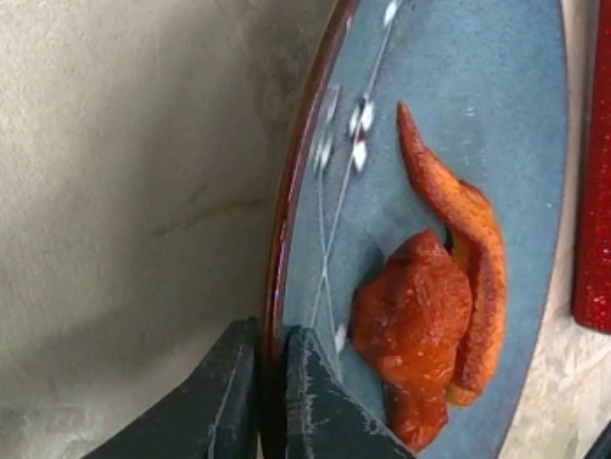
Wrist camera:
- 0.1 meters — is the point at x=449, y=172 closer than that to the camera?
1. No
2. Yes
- 1.
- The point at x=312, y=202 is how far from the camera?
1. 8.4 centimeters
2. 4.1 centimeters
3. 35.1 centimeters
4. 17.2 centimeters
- 4.
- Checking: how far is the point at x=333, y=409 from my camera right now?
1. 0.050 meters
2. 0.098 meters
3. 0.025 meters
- 2.
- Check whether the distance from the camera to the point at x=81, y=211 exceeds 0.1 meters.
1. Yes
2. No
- 1.
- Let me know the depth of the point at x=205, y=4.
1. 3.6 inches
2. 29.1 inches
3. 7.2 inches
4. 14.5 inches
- 3.
